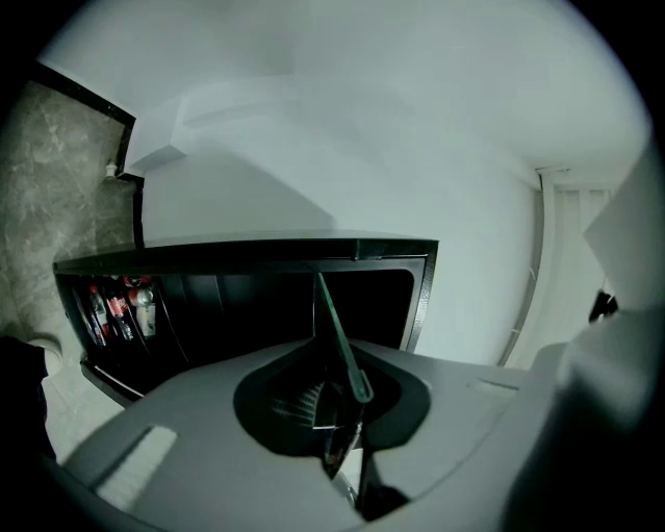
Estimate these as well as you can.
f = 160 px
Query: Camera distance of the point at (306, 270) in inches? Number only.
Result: 6.0
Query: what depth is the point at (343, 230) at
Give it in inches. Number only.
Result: 21.4
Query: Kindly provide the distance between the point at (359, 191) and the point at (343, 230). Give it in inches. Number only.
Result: 6.1
